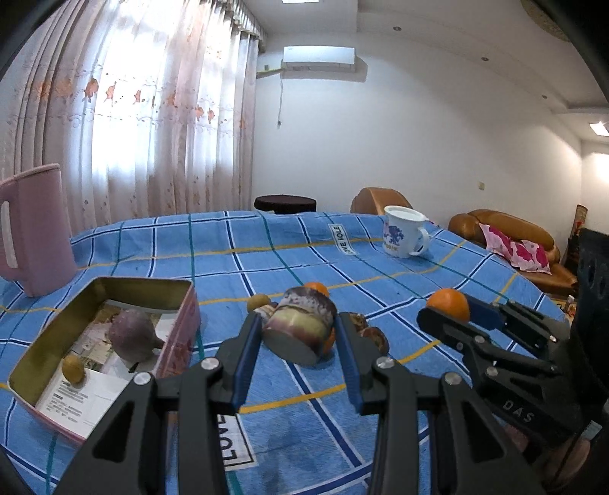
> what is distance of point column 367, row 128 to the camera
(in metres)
2.18 m
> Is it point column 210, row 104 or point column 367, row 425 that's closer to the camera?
point column 367, row 425
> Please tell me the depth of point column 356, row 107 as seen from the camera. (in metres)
2.10 m
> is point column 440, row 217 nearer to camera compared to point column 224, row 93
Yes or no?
no
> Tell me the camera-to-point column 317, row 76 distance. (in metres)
2.02 m
